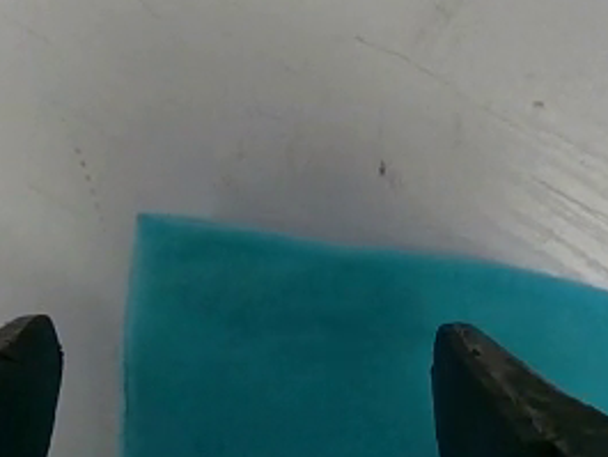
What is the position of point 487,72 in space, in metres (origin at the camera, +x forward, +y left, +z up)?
(0.171, -0.034, 0.029)

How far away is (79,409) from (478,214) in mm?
89

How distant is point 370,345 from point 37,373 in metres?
0.06

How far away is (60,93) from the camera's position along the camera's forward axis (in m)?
0.18

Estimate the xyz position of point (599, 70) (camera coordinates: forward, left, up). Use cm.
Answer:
(16.8, -5.4, 2.9)

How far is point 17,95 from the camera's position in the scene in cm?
18.5

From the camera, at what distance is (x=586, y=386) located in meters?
0.17

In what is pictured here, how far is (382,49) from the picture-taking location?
174 millimetres

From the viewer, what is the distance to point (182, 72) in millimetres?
180

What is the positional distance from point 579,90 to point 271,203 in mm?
61

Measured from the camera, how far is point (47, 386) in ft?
0.48

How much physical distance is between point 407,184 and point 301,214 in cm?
2.1

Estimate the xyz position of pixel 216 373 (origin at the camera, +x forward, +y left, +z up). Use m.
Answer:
(0.177, 0.017, -0.028)

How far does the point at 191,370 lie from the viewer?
0.18m

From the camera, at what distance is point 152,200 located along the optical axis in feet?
0.59

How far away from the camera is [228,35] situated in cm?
17.8
